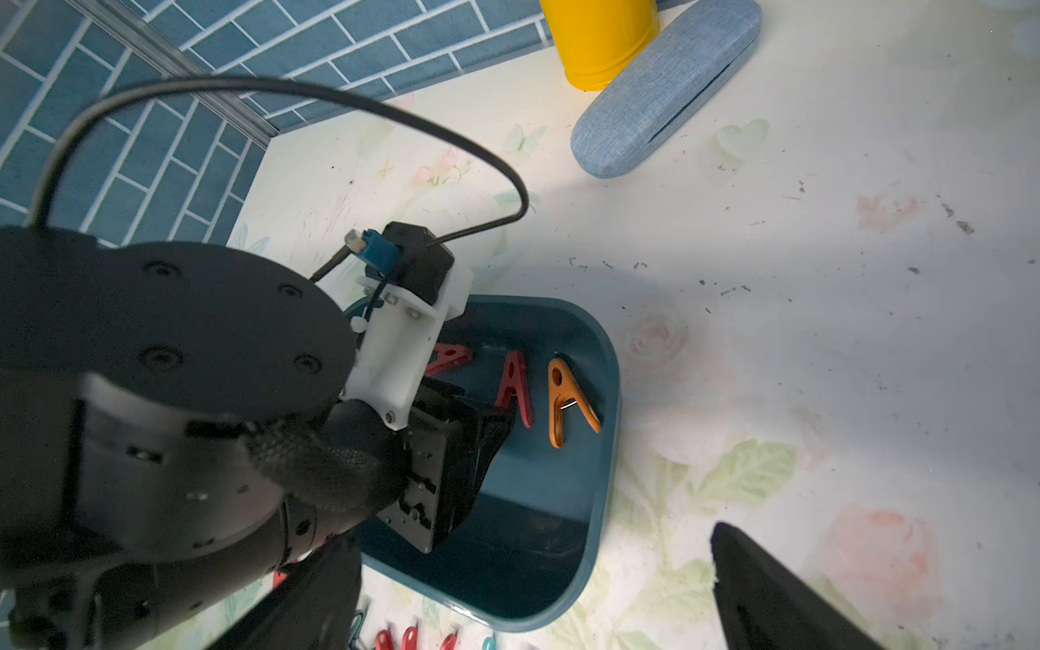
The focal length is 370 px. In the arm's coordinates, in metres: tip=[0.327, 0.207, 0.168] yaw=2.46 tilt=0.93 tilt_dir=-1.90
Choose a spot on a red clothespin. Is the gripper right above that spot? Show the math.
Red clothespin: pixel (514, 371)
Where the gripper would land: (635, 519)
Error right in the picture: about -0.078 m
Error up in the picture: about 0.095 m
Picture right, in the arm's axes = (cos(yaw), sin(yaw)) = (cos(2.46), sin(2.46)) = (-0.777, 0.630)
Picture up, in the arm's axes = (-sin(yaw), cos(yaw)) = (-0.630, -0.777)
Move = error right * picture right + error up * picture up = -0.078 * (-0.777, 0.630) + 0.095 * (-0.630, -0.777) = (0.001, -0.123) m
Target = tip + move = (0.327, 0.207) + (0.001, -0.123) = (0.328, 0.084) m
Distance to move = sqrt(0.001^2 + (-0.123)^2) = 0.123 m
Lined up (within 0.02 m)? 0.123 >= 0.02, so no
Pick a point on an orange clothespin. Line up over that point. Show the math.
Orange clothespin: pixel (565, 389)
Where the gripper would land: (635, 519)
Error right in the picture: about -0.037 m
Error up in the picture: about 0.077 m
Picture right, in the arm's axes = (cos(yaw), sin(yaw)) = (cos(2.46), sin(2.46)) = (-0.777, 0.630)
Picture up, in the arm's axes = (-sin(yaw), cos(yaw)) = (-0.630, -0.777)
Move = error right * picture right + error up * picture up = -0.037 * (-0.777, 0.630) + 0.077 * (-0.630, -0.777) = (-0.020, -0.083) m
Target = tip + move = (0.327, 0.207) + (-0.020, -0.083) = (0.307, 0.124) m
Distance to move = sqrt((-0.020)^2 + (-0.083)^2) = 0.085 m
Lined up before moving (within 0.02 m)? 0.085 >= 0.02, so no
